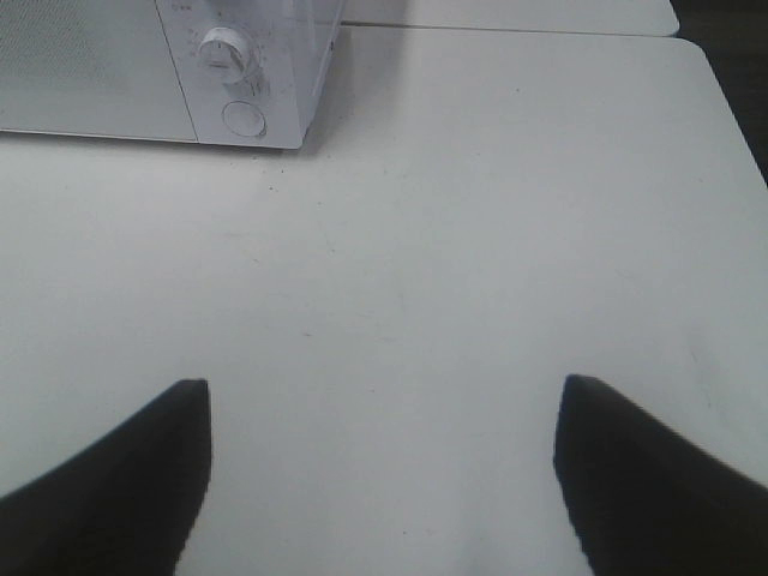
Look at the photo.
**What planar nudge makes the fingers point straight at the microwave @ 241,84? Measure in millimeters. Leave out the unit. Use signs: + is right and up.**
[-105, 35]

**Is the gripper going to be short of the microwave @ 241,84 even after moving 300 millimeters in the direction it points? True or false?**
true

